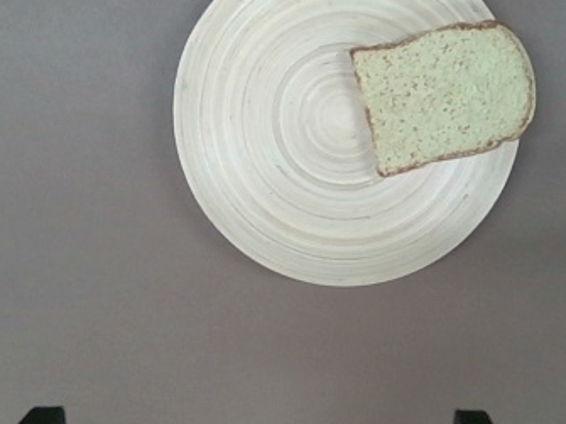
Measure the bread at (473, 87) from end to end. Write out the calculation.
Physical size: about 14.1 cm
Opposite edges: (367, 113), (533, 73)
Apparent size = sqrt((533 - 367)^2 + (113 - 73)^2) = 171 px
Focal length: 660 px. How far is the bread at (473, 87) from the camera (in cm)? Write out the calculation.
Depth = focal length * physical size / apparent size = 660 * 14.1 / 171 = 54.4 cm
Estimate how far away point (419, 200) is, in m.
0.596
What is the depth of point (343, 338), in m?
0.633
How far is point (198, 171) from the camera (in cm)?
58.9
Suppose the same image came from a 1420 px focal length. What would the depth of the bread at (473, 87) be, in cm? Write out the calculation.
Depth = focal length * physical size / apparent size = 1420 * 14.1 / 171 = 117.1 cm
